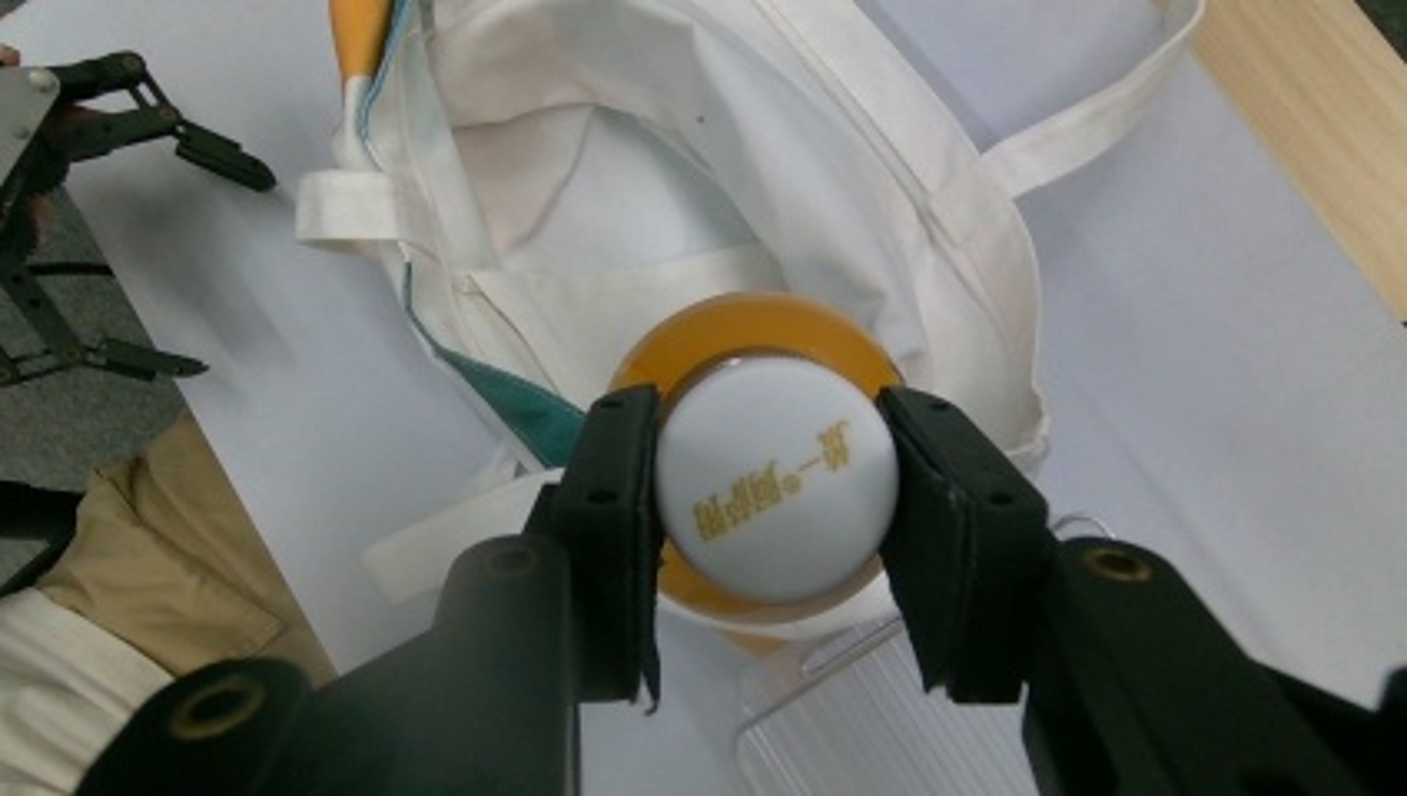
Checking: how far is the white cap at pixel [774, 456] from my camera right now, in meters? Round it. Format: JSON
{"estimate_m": 0.09}
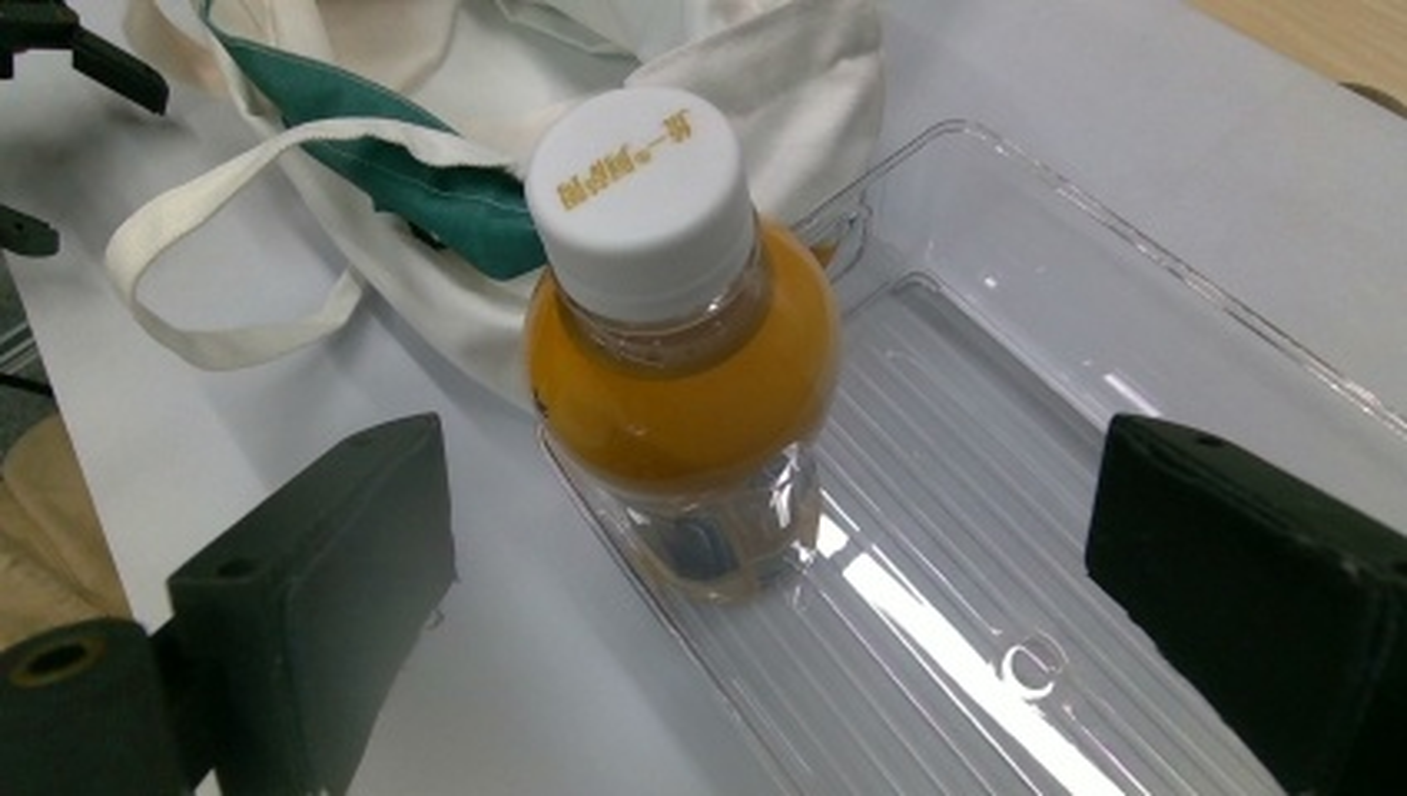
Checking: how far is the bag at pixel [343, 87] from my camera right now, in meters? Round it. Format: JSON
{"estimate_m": 0.22}
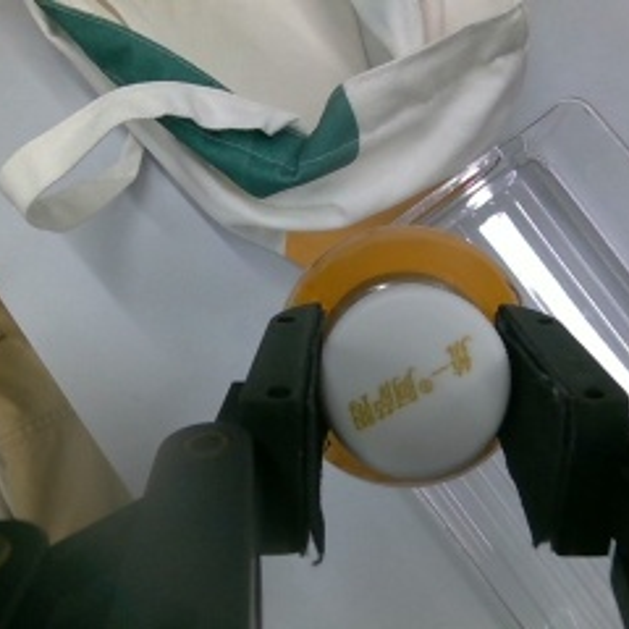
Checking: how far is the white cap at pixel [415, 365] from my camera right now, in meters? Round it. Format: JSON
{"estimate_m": 0.09}
